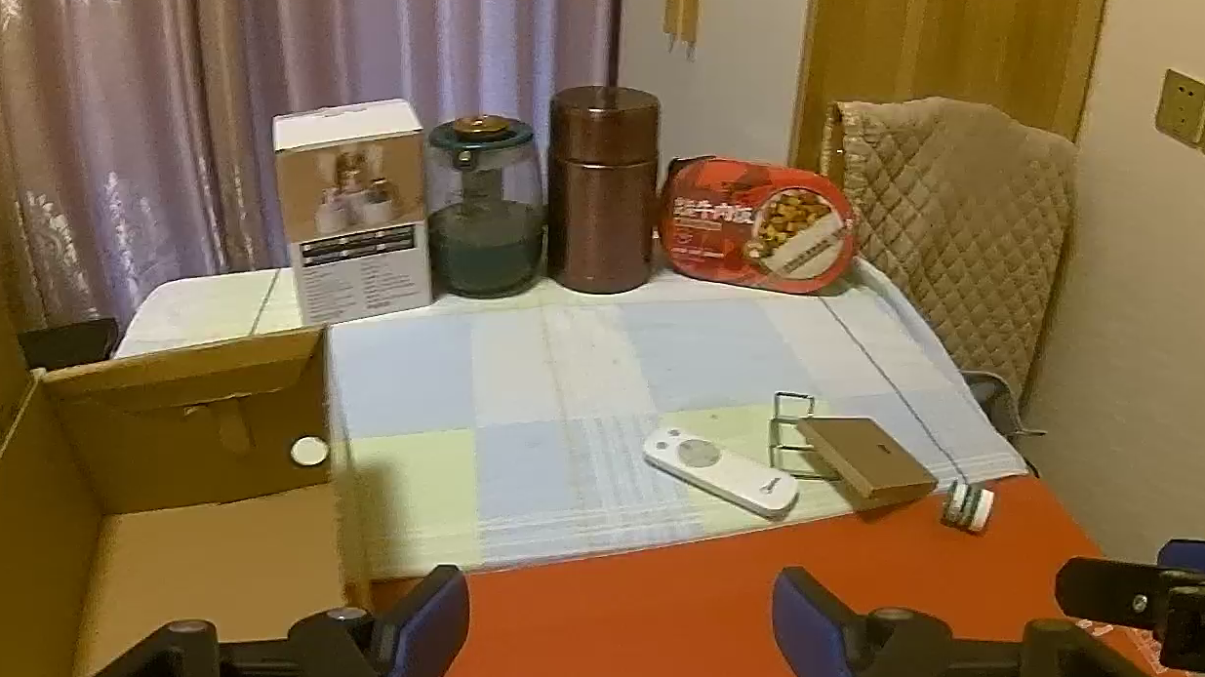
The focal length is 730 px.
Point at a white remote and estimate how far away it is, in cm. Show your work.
Pixel: (721, 470)
Edge pixels: (645, 441), (795, 505)
Apparent size = sqrt((795 - 645)**2 + (505 - 441)**2) = 163 px
Actual size ~ 12.0 cm
Distance from the camera = focal length * actual size / apparent size = 730 * 12.0 / 163 = 53.7 cm
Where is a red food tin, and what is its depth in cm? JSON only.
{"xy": [760, 227], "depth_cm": 73.6}
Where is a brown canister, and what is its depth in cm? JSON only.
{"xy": [602, 187], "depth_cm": 68.0}
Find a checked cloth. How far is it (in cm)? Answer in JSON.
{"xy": [543, 388], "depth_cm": 60.4}
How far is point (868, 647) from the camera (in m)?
0.098
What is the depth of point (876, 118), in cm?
76.2
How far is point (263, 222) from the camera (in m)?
1.430
